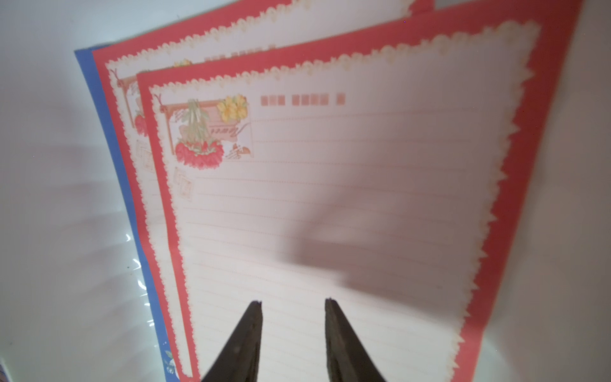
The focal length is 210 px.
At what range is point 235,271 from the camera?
13.5 cm

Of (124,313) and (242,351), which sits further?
(124,313)

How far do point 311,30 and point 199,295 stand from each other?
0.165 m

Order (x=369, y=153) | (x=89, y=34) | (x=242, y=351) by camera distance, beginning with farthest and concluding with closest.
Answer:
(x=89, y=34)
(x=369, y=153)
(x=242, y=351)

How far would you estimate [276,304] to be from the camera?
132mm

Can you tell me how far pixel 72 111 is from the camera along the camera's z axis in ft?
0.417

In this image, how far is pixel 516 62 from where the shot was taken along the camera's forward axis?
0.071 m

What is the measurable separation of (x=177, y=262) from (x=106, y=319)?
2.69 inches

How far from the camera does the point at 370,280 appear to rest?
0.353ft

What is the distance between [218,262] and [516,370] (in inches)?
6.14

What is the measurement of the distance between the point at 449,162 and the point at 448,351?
3.33 inches

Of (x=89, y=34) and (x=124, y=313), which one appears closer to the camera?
(x=89, y=34)

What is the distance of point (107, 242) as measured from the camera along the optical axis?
0.152 metres

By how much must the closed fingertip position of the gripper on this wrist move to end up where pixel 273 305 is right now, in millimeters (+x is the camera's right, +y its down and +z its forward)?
(-14, 16, 38)

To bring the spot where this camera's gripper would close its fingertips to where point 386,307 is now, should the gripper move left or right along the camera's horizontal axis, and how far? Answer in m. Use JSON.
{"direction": "right", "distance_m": 0.046}

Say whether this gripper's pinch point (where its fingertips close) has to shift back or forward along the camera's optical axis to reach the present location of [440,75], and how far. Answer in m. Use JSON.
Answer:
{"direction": "back", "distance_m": 0.018}

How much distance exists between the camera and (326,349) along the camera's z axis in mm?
100

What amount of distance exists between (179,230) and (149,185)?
0.034 m

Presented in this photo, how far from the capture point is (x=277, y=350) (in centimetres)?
14.1

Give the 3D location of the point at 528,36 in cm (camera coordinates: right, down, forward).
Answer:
(7.5, -4.6, 6.8)

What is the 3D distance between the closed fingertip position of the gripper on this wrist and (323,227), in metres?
0.038

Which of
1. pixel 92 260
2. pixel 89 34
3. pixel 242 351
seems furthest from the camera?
pixel 92 260

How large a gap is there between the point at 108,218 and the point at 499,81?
22.2cm

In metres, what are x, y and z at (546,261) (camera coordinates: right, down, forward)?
(0.096, 0.025, 0.081)

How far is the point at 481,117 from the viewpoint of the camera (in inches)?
3.02

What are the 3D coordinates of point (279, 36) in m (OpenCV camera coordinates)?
(-0.007, -0.061, 0.091)

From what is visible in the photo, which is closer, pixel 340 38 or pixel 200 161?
pixel 340 38
